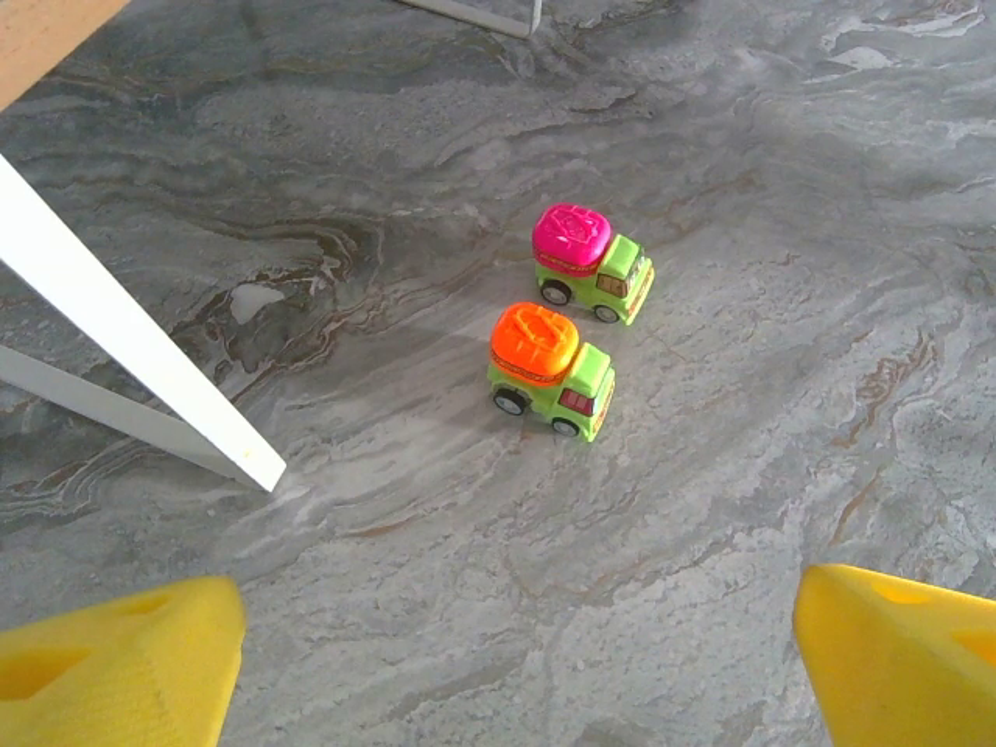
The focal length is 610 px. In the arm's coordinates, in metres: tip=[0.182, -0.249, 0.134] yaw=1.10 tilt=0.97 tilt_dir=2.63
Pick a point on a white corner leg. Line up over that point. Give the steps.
White corner leg: pixel (39, 248)
Spot straight below the gripper: (489, 666)
Offset right in the picture ≈ -0.081 m
Offset up in the picture ≈ 0.053 m
Picture right, in the arm's axes = (cos(yaw), sin(yaw)) = (cos(1.10), sin(1.10)) = (0.454, 0.891)
Picture up, in the arm's axes = (-sin(yaw), cos(yaw)) = (-0.891, 0.454)
Move = offset right · picture right + offset up · picture up = -0.081 · (0.454, 0.891) + 0.053 · (-0.891, 0.454) = (-0.084, -0.048) m
Target = tip + move = (0.182, -0.249) + (-0.084, -0.048) = (0.098, -0.297) m
Distance to move = √((-0.084)² + (-0.048)²) = 0.097 m
Lined up before moving (within 0.02 m)? 0.097 ≥ 0.02, so no
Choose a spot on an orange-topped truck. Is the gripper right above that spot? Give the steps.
Orange-topped truck: pixel (545, 372)
Spot straight below the gripper: (489, 666)
Offset right in the picture ≈ 0.017 m
Offset up in the picture ≈ 0.090 m
Picture right, in the arm's axes = (cos(yaw), sin(yaw)) = (cos(1.10), sin(1.10)) = (0.454, 0.891)
Picture up, in the arm's axes = (-sin(yaw), cos(yaw)) = (-0.891, 0.454)
Move = offset right · picture right + offset up · picture up = 0.017 · (0.454, 0.891) + 0.090 · (-0.891, 0.454) = (-0.072, 0.056) m
Target = tip + move = (0.182, -0.249) + (-0.072, 0.056) = (0.110, -0.193) m
Distance to move = √((-0.072)² + 0.056²) = 0.091 m
Lined up (within 0.02 m)? 0.091 ≥ 0.02, so no
